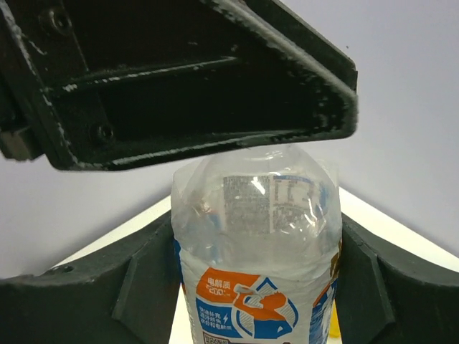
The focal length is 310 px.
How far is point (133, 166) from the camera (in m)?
0.089
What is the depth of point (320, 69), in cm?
7.7
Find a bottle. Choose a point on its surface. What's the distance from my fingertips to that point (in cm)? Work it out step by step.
Where the fingertips would meet: at (255, 209), depth ≈ 14.9 cm
Bottle: at (256, 215), depth ≈ 9.9 cm
Forward = object depth − fingertip depth = 9.9 − 14.9 = -5.0 cm
Right of the fingertips ≈ 0.1 cm
Down from the fingertips ≈ -0.4 cm
Distance = √(forward² + right² + down²) = √((-5.0)² + 0.1² + (-0.4)²) = 5.0 cm
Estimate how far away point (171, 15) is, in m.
0.075
